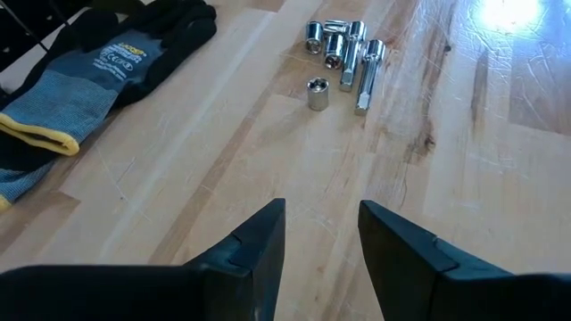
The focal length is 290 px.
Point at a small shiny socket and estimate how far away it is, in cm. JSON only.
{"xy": [318, 85], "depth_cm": 22.2}
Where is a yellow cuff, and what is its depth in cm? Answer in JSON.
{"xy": [60, 143], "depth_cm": 21.3}
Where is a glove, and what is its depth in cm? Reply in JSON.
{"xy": [102, 76], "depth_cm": 24.4}
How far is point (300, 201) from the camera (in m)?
0.190
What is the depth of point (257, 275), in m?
0.067
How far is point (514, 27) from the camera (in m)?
0.259
